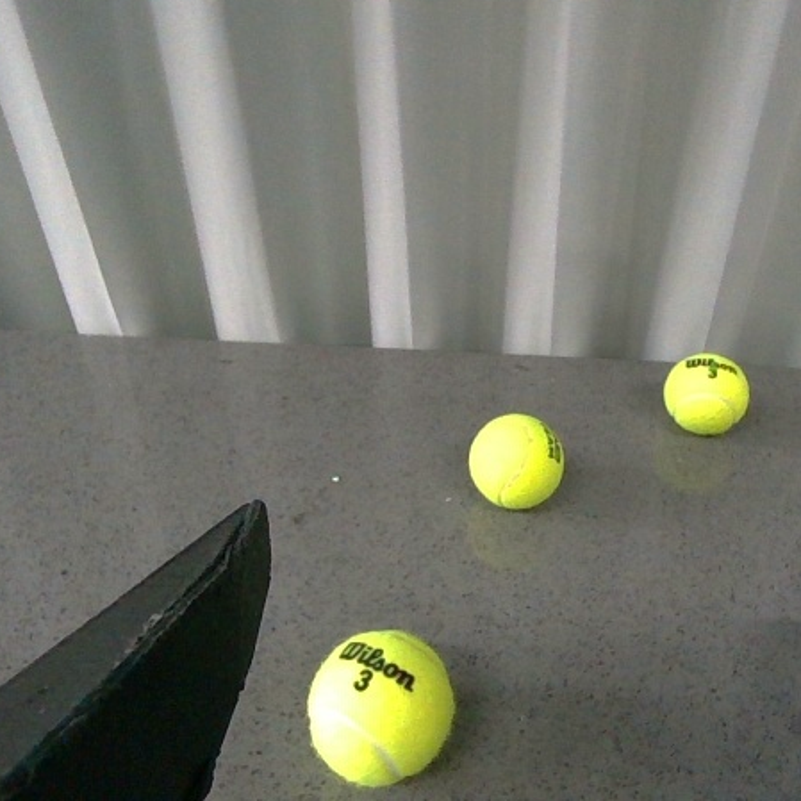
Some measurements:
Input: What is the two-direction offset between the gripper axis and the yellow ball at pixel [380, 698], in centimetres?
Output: 5.7 centimetres left and 20.9 centimetres down.
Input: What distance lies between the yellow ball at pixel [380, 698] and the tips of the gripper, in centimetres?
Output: 25.0 centimetres.
